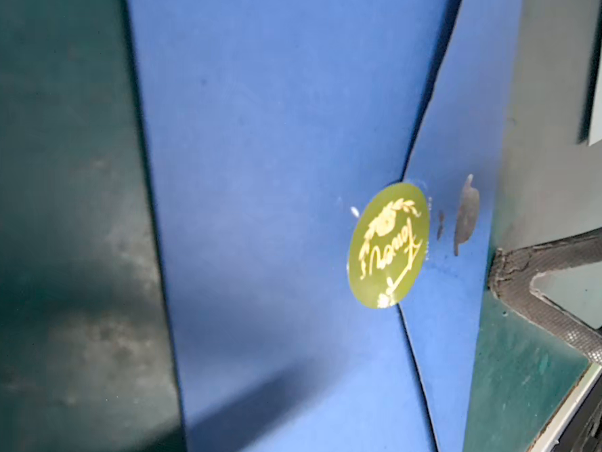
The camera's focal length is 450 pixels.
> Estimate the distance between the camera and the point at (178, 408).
The camera is separated from the point at (178, 408) by 84 mm.
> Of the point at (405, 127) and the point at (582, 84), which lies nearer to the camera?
The point at (405, 127) and the point at (582, 84) differ in depth, and the closer of them is the point at (405, 127).
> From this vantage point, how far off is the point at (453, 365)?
The estimated depth of the point at (453, 365) from the camera is 153 mm.
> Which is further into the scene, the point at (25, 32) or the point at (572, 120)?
In this photo, of the point at (25, 32) and the point at (572, 120), the more distant one is the point at (572, 120).
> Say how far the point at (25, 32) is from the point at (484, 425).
The actual distance between the point at (25, 32) and the point at (484, 425) is close to 202 mm.
